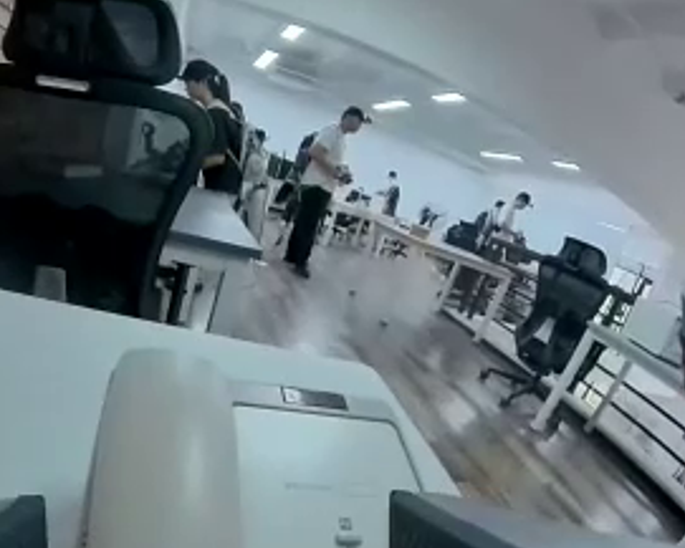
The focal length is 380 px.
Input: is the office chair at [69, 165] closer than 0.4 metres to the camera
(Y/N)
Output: N
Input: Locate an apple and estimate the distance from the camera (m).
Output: There isn't an apple in this view.
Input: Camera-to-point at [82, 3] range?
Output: 0.446 metres
